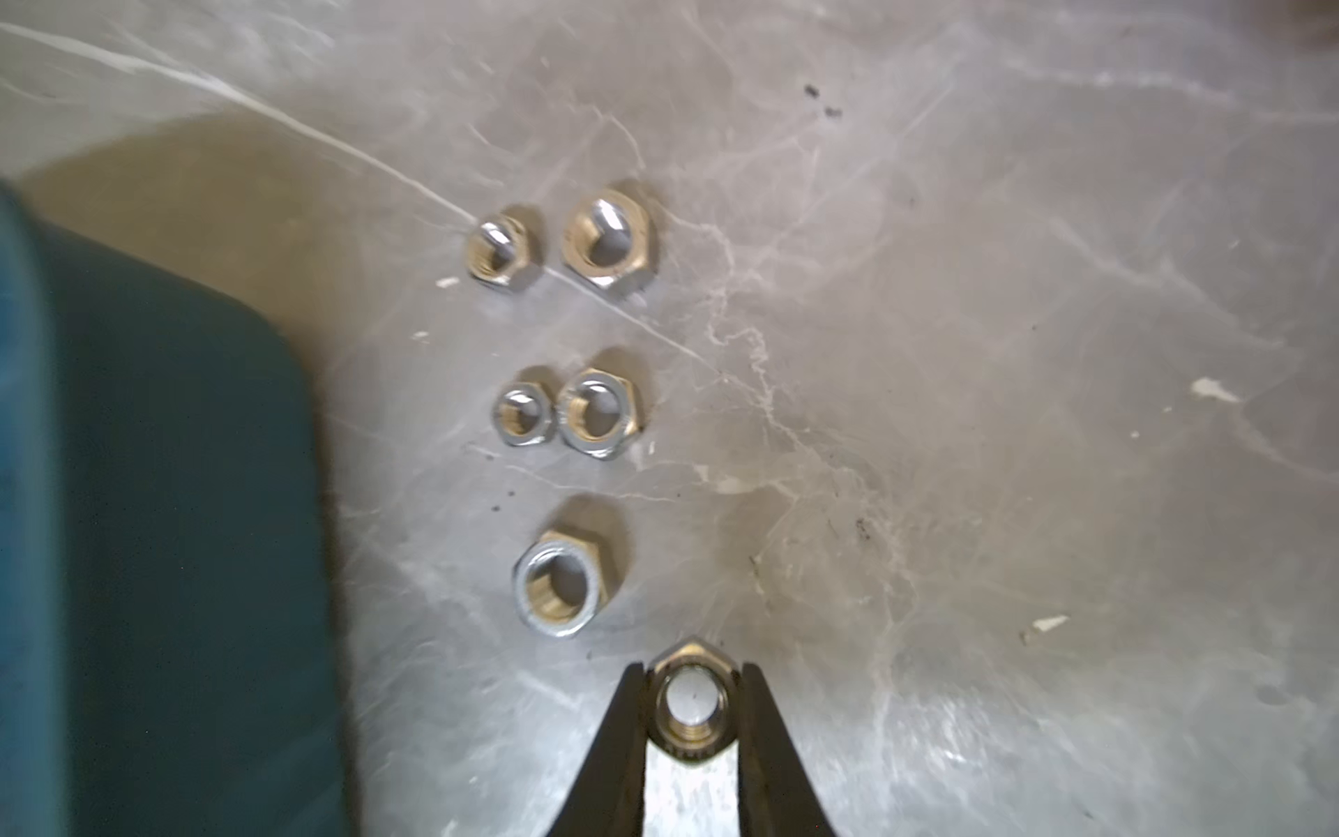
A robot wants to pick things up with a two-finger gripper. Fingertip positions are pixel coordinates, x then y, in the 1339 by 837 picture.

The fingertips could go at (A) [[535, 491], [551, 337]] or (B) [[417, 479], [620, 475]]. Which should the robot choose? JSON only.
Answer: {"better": "A", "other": "slips"}

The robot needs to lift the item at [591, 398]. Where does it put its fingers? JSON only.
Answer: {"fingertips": [[568, 477], [605, 348]]}

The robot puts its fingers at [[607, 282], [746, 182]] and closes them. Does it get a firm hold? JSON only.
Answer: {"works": false, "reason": "finger_hits_object"}

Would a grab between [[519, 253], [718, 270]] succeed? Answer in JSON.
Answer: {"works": true}

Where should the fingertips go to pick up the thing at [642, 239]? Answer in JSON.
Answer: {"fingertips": [[548, 303], [686, 207]]}

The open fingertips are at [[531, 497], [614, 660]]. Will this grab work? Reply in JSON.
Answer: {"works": true}

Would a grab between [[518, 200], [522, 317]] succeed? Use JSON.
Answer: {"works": true}

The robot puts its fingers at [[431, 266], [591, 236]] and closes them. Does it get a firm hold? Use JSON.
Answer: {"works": false, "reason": "blocked"}

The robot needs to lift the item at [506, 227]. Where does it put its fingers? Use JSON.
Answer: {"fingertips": [[500, 322], [512, 199]]}

